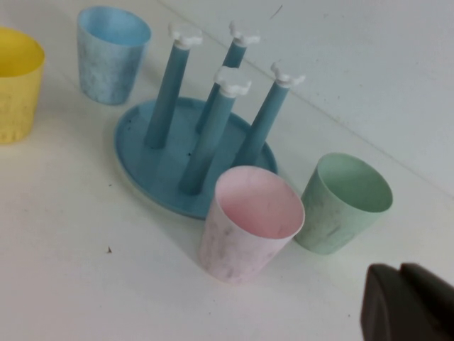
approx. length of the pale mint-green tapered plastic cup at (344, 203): 10.3 cm
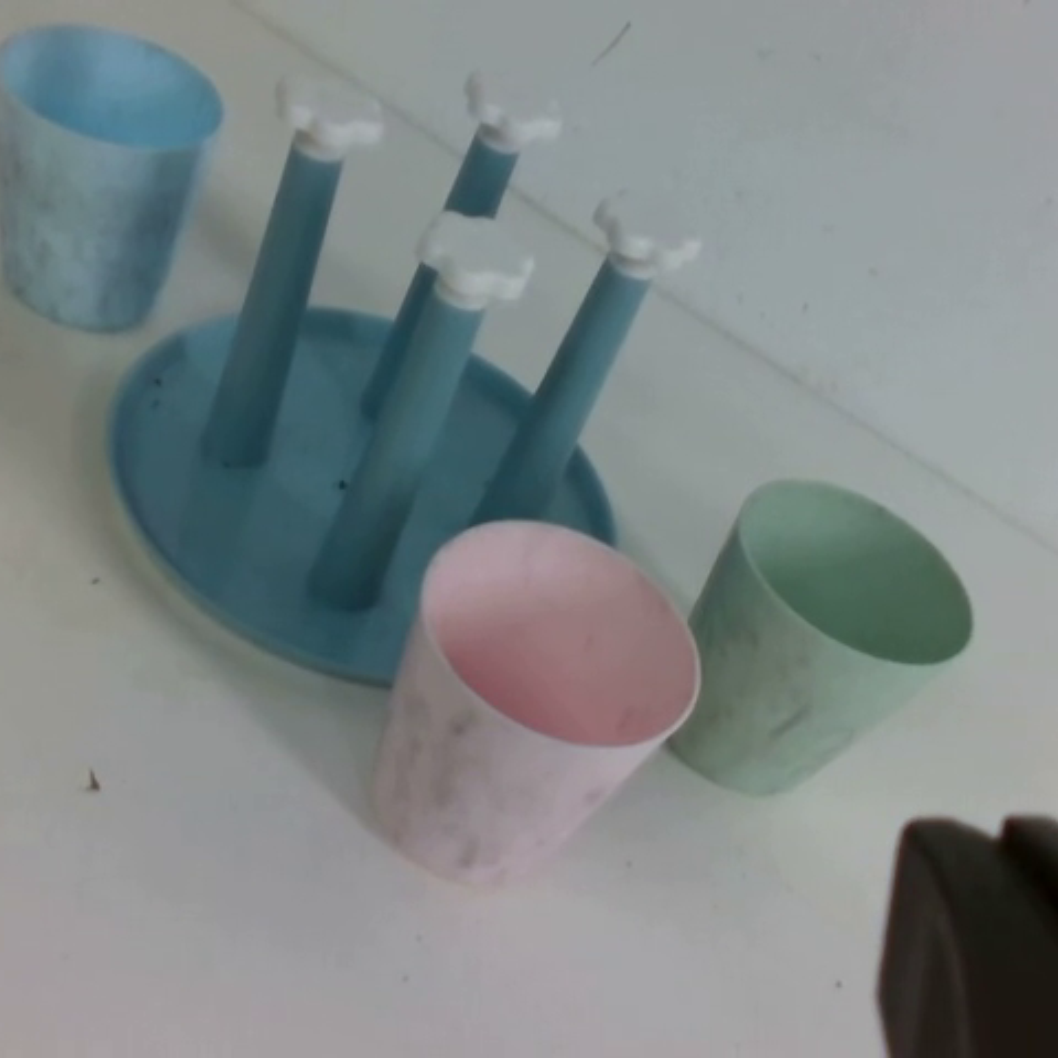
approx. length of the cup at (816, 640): 10.4 cm
